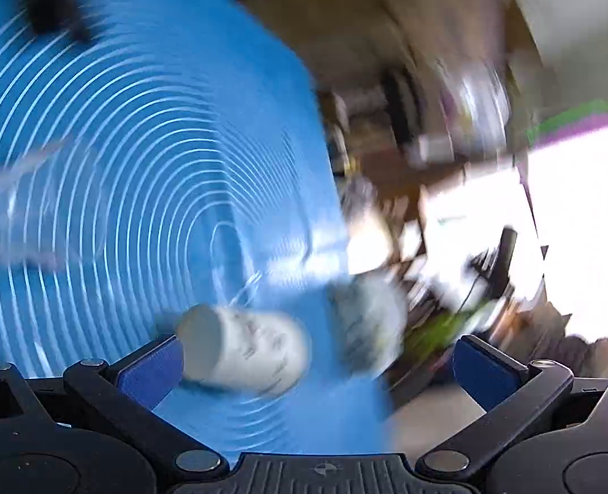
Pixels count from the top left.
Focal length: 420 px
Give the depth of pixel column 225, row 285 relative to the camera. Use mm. Approximately 345 mm.
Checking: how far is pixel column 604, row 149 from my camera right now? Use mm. Approximately 2045 mm.
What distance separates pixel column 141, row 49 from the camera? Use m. Approximately 0.284 m.
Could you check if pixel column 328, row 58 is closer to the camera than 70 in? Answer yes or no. Yes.
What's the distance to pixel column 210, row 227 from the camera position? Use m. Approximately 0.342 m.
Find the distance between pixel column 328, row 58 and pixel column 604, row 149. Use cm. Approximately 212.8 cm.
